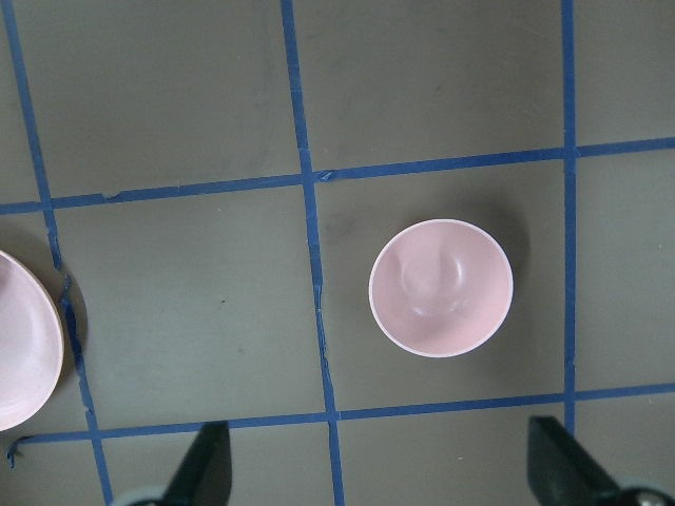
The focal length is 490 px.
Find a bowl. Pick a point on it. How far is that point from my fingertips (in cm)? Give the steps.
Where the fingertips would meet: at (376, 430), depth ≈ 16.0 cm
Bowl: at (441, 276), depth ≈ 45.2 cm
Ahead = object depth − fingertip depth = 45.2 − 16.0 = 29.2 cm
Right of the fingertips ≈ 8.2 cm
Down from the fingertips ≈ -3.8 cm
Straight-line distance = √(ahead² + right² + down²) = √(29.2² + 8.2² + (-3.8)²) = 30.6 cm
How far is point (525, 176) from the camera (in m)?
0.437
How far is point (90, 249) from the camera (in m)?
0.456
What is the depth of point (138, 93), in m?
0.428
